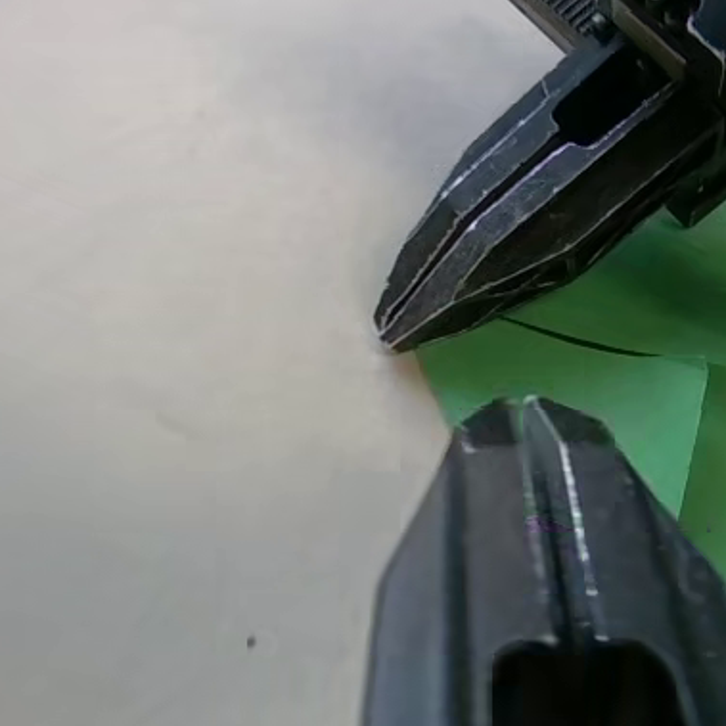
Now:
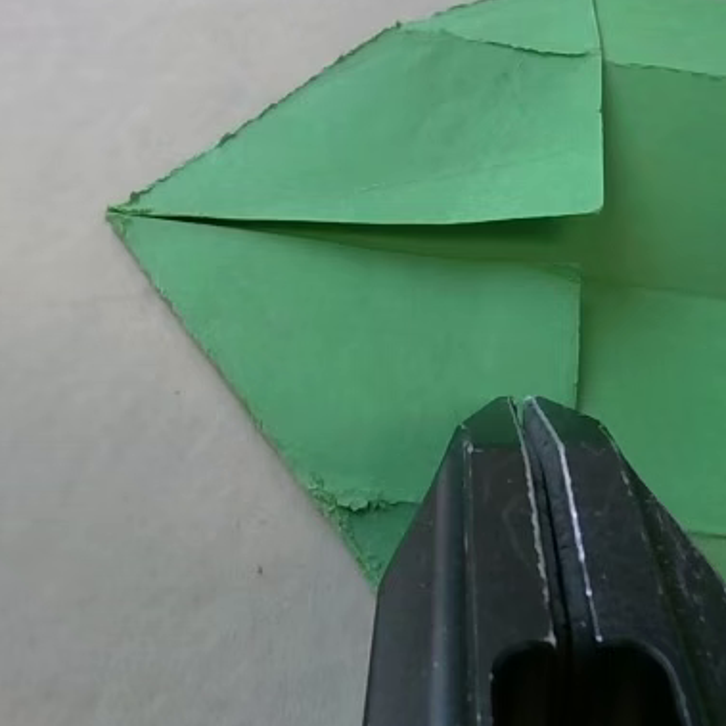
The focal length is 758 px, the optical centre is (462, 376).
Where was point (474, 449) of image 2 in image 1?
on the gripper
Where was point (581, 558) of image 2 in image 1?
on the gripper
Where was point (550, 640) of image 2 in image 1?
on the gripper
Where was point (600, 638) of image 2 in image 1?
on the gripper
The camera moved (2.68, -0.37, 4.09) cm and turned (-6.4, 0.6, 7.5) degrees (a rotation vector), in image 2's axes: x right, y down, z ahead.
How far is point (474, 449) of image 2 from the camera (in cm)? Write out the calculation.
Match in image 1: it moves with the camera, so can't triangulate
Estimated depth: about 8.2 cm
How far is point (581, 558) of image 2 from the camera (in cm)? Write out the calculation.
Match in image 1: it moves with the camera, so can't triangulate
Estimated depth: about 6.4 cm
